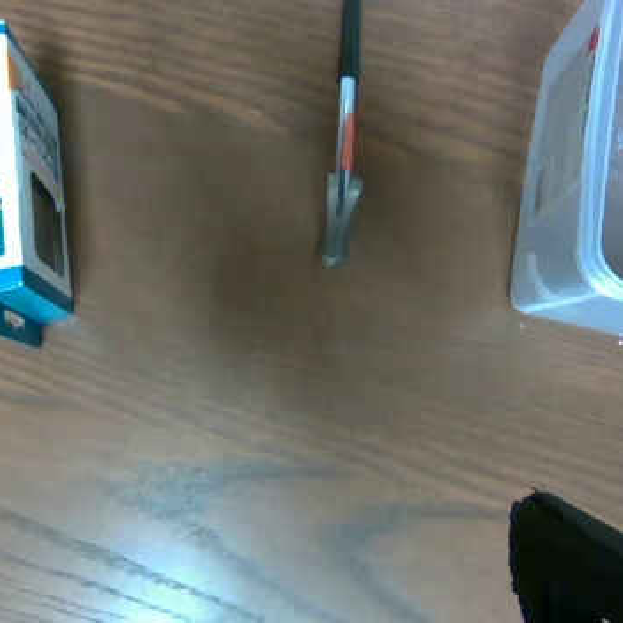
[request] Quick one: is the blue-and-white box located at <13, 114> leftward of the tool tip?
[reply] Yes
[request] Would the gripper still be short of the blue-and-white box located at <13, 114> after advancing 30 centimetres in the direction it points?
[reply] No
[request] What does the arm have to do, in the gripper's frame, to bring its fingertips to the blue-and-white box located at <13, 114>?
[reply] 9.9 centimetres to the left, 4.1 centimetres up, 20.8 centimetres forward
